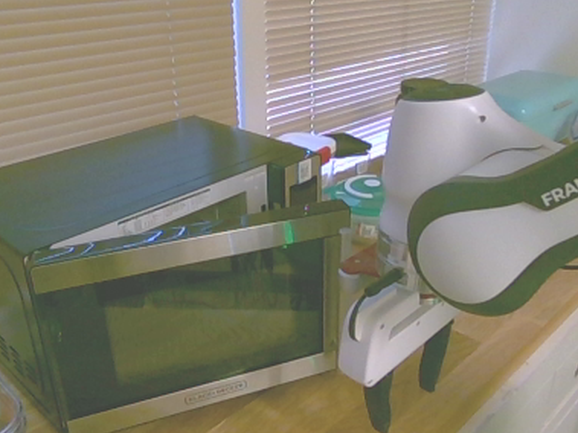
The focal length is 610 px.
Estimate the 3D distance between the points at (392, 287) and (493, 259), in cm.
16.7
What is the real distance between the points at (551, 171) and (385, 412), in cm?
32.9
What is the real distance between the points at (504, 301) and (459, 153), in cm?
13.8
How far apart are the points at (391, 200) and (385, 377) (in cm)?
17.1
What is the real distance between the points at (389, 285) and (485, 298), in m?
0.141
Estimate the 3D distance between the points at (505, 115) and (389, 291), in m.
0.180
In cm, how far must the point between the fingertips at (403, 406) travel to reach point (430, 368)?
5.1
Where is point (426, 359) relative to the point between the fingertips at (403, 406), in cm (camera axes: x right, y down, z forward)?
2.7, -4.8, 1.1
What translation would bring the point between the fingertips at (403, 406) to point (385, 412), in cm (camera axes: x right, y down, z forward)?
-2.8, -1.3, -5.7
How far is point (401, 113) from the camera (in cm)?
50.3
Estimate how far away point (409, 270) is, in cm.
53.7
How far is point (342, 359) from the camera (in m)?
0.546
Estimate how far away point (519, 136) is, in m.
0.472
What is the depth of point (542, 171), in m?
0.369
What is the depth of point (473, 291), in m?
0.402
